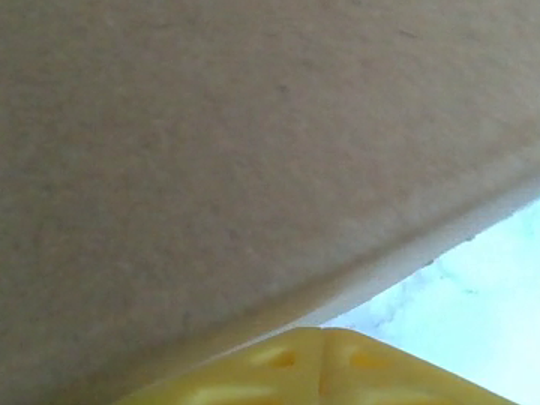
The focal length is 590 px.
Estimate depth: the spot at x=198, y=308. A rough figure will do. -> Somewhere near 0.09 m.
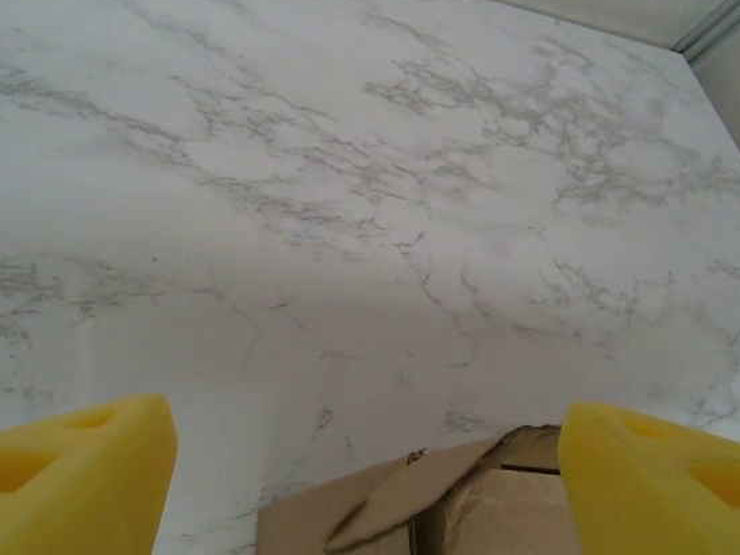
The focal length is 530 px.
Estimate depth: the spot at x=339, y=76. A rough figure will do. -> Somewhere near 0.43 m.
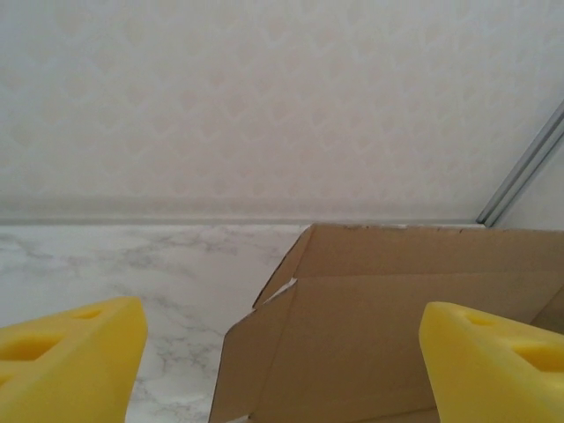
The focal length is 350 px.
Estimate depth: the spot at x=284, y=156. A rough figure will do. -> Somewhere near 0.55 m.
